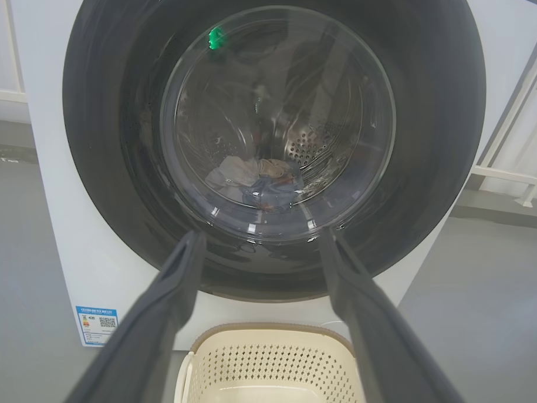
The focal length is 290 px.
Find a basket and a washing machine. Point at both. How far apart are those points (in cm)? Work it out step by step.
Basket: at (253, 362), depth ≈ 51.2 cm
Washing machine: at (165, 79), depth ≈ 32.5 cm
Offset in the image plane ≈ 45.1 cm
Depth offset = 51.2 - 32.5 = 18.7 cm
Total distance = √(offset in the image plane² + depth offset²) = √(45.1² + 18.7²) = 48.8 cm
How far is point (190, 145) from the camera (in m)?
0.384
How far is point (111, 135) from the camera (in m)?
0.323
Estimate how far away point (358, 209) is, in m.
0.410
